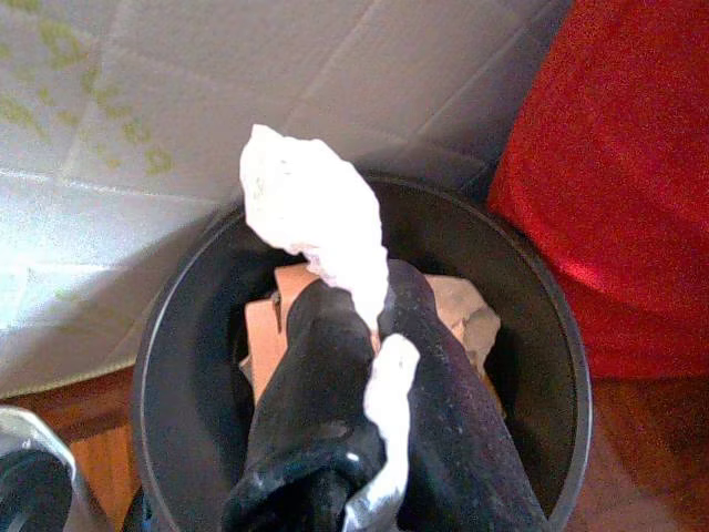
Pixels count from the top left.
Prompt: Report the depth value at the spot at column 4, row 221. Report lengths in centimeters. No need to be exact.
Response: 30

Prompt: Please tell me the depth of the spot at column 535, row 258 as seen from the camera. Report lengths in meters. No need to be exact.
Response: 0.31

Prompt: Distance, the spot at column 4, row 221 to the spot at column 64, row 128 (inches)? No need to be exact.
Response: 4

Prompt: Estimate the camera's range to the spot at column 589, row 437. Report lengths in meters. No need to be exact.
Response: 0.26

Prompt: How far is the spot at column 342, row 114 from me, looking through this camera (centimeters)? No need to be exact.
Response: 31

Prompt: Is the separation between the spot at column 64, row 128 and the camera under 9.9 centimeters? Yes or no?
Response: No.

